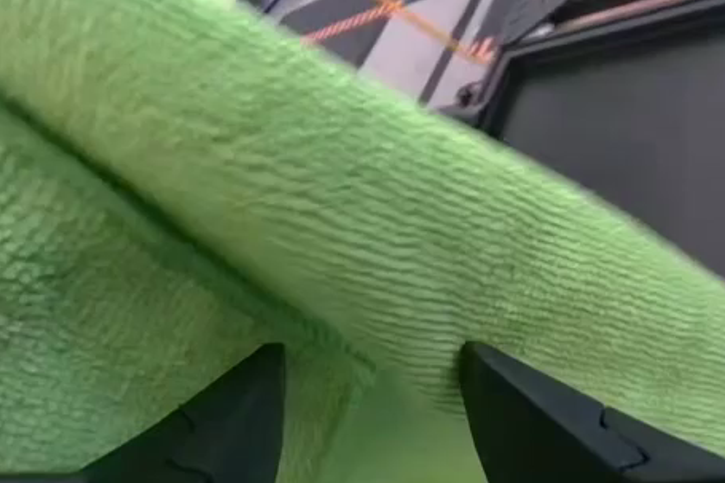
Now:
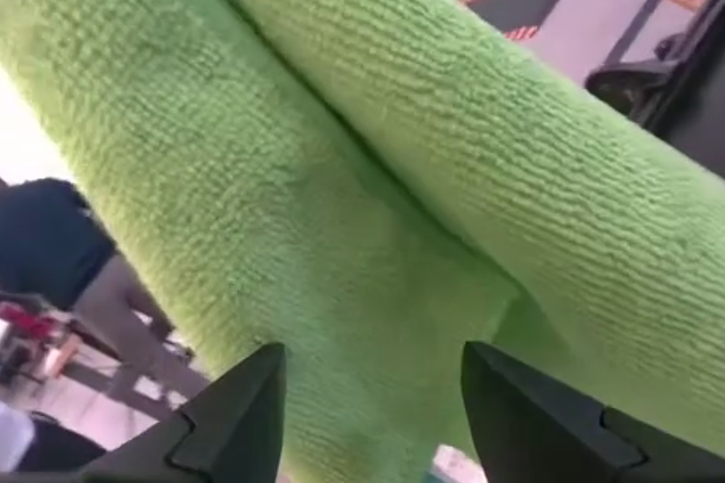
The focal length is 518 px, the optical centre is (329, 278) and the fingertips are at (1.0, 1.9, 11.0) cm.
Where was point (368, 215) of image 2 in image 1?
[175, 300]
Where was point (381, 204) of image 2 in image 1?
[191, 284]
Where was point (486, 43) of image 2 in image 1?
[299, 68]
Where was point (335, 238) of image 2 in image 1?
[130, 335]
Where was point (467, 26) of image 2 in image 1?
[272, 46]
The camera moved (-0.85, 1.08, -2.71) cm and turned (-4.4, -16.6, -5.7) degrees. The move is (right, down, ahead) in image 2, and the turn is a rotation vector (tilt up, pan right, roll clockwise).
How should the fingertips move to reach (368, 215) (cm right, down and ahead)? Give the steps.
Same point in image 1: (175, 300)
Lens distortion: small
With the camera's turn undone = (175, 300) rotated by (4.4, 16.6, 5.7) degrees = (330, 252)
Disparity in x = 330 − 368 = -38 px
Pixels from centre = 330 − 329 = 1 px
Depth = (focal length × move right − pixels from centre × move ahead) ÷ disparity = (518 × (-0.85) − 1 × (-2.71)) ÷ (-38) = (-440.3 − (-2.71)) ÷ (-38) = -437.59 ÷ (-38) = 11.5 cm
Right of the camera = (x − centre x) × depth ÷ focal length = (368 − 329) × 11.5 ÷ 518 = 0.9 cm
Down from the camera = (y − centre y) × depth ÷ focal length = (215 − 278) × 11.5 ÷ 518 = -1.4 cm
From the fingertips = (right, down, depth) − fingertips = (0.9, -1.4, 11.5) − (1.0, 1.9, 11.0) = (-0.1, -3.3, 0.5) cm
Between the fingers? no
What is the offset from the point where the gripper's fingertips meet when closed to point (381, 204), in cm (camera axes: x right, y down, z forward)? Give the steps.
Same point in image 1: (191, 284)
Lens distortion: small
With the camera's turn undone = (191, 284) rotated by (4.4, 16.6, 5.7) degrees = (346, 238)
Disparity in x = 346 − 381 = -35 px
Pixels from centre = 346 − 329 = 17 px
Depth = (focal length × move right − pixels from centre × move ahead) ÷ disparity = (518 × (-0.85) − 17 × (-2.71)) ÷ (-35) = (-440.3 − (-46.07)) ÷ (-35) = -394.23 ÷ (-35) = 11.3 cm
Right of the camera = (x − centre x) × depth ÷ focal length = (381 − 329) × 11.3 ÷ 518 = 1.1 cm
Down from the camera = (y − centre y) × depth ÷ focal length = (204 − 278) × 11.3 ÷ 518 = -1.6 cm
From the fingertips = (right, down, depth) − fingertips = (1.1, -1.6, 11.3) − (1.0, 1.9, 11.0) = (0.1, -3.5, 0.3) cm
Between the fingers? no
